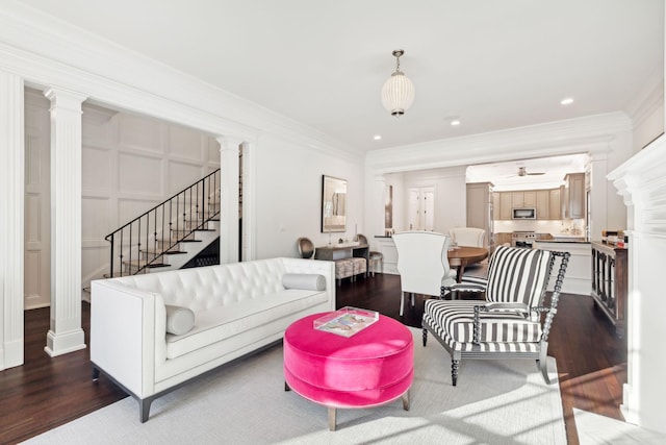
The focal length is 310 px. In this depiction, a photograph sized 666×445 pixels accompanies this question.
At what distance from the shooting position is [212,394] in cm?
220

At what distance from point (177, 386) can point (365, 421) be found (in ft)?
4.11

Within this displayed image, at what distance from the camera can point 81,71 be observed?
9.50 feet

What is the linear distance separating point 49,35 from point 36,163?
2.59m

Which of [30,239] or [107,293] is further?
[30,239]

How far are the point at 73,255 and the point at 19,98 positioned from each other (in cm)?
138

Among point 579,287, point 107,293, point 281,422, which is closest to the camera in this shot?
point 281,422

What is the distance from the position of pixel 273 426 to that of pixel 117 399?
115 centimetres

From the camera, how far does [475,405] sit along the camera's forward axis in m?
2.08

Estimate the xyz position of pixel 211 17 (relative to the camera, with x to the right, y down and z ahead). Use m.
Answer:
(-0.99, -1.68, 2.57)

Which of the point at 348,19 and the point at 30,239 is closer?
the point at 348,19

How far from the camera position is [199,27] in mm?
2711

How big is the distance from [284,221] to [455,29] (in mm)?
3564

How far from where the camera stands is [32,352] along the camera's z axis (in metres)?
2.84

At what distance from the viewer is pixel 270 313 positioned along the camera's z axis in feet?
9.08

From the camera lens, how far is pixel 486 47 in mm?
2967

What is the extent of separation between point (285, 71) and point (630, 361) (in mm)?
3843

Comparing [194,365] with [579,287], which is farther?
[579,287]

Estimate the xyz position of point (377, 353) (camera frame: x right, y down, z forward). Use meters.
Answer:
(0.26, 0.78, 1.87)

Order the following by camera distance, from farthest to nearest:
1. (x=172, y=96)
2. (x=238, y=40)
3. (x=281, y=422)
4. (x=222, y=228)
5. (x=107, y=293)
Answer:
(x=222, y=228), (x=172, y=96), (x=238, y=40), (x=107, y=293), (x=281, y=422)

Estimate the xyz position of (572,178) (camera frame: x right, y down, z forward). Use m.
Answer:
(6.29, -1.15, 8.23)

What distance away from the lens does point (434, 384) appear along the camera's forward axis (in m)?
2.36

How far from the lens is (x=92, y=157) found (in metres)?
4.91
